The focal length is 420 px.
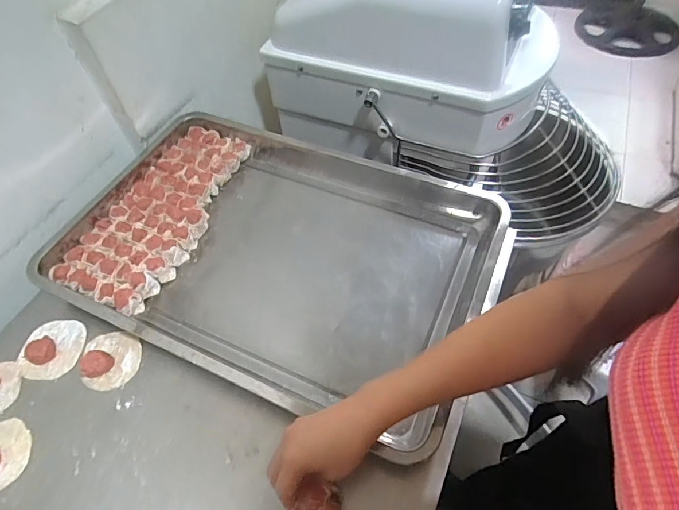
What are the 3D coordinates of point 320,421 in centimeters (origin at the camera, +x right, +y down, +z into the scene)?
(-1.7, 15.4, 38.9)

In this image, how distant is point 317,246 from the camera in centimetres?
63.5

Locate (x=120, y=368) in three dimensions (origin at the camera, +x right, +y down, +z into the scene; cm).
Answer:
(-27.8, 14.4, 53.2)

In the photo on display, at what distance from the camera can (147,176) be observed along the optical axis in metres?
0.690

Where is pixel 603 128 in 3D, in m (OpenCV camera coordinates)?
(1.062, -0.510, 1.689)

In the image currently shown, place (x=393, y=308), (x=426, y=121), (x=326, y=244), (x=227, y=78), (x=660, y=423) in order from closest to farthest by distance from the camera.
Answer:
(x=660, y=423) → (x=393, y=308) → (x=326, y=244) → (x=426, y=121) → (x=227, y=78)

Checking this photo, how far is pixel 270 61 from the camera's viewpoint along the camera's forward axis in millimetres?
812

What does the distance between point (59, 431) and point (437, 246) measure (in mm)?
539

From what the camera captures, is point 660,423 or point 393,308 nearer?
point 660,423

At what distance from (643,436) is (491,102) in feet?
1.924

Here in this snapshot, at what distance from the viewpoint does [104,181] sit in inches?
28.01

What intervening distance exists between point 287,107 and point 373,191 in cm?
35.1

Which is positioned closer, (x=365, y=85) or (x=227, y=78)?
(x=365, y=85)

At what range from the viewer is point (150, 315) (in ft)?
1.894

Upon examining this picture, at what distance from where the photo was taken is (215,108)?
0.911 meters

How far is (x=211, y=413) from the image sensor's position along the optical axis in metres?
0.494

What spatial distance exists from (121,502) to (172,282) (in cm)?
27.6

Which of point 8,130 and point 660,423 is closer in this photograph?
point 660,423

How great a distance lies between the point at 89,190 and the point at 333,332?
18.70 inches

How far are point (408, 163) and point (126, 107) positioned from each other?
1.659 feet

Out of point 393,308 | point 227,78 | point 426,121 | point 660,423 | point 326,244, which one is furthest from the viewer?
point 227,78

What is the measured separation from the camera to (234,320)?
56.2 centimetres

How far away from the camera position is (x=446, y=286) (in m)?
0.576
